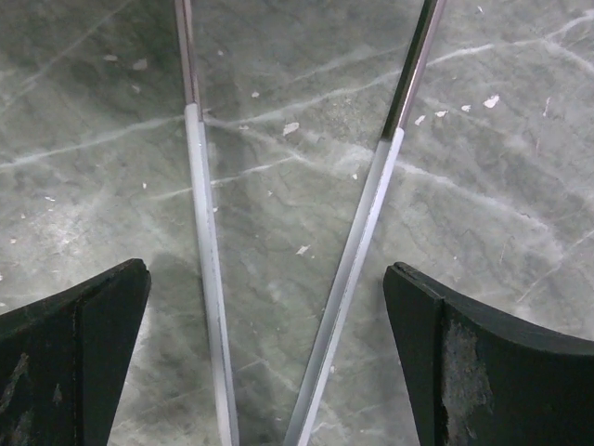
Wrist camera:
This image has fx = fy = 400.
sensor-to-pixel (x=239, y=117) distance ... 16.2 centimetres
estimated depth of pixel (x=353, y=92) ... 16.4 centimetres
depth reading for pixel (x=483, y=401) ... 7.8 centimetres
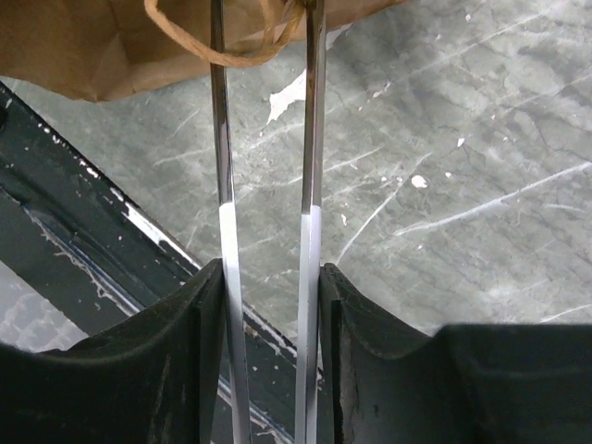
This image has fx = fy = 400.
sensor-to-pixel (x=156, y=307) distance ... 10.0 centimetres
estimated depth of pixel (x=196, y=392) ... 9.3 centimetres
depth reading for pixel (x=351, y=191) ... 22.9 centimetres
